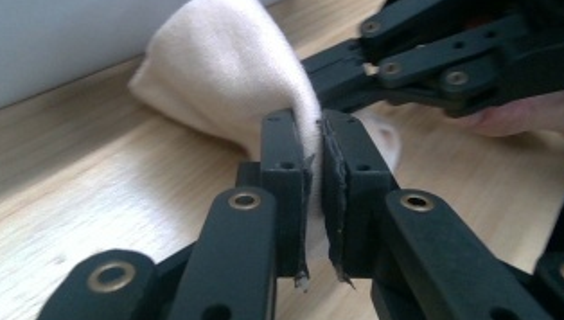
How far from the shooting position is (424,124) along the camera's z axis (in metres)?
0.207

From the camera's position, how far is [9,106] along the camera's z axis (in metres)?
0.141

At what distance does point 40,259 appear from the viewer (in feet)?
0.396

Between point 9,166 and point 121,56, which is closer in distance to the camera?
point 9,166

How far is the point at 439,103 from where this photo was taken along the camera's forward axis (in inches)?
5.39

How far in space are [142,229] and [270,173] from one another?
0.248ft

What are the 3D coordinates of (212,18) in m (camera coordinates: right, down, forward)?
(-0.019, -0.040, 0.109)

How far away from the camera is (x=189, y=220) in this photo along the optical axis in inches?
5.58

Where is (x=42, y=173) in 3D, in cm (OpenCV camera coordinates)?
(-8.2, 0.5, 13.3)

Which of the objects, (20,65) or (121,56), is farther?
(121,56)

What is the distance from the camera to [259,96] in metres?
0.109

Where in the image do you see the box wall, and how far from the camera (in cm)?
(36, 9), 11.2 cm

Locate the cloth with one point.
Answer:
[225, 53]

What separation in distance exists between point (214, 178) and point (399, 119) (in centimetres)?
10.4

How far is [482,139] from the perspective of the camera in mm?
216

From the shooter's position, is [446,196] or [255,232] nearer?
[255,232]

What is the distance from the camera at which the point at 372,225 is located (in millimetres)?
79

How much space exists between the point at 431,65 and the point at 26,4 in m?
0.125

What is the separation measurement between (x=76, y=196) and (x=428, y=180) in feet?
0.496
